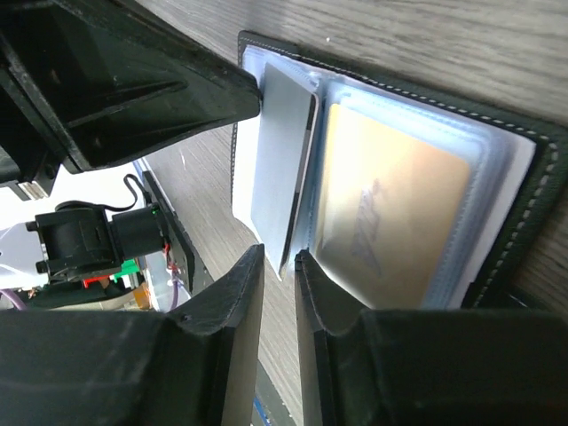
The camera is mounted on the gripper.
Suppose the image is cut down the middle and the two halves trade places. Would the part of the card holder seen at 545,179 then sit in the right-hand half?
no
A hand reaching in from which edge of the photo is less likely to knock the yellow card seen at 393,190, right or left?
left
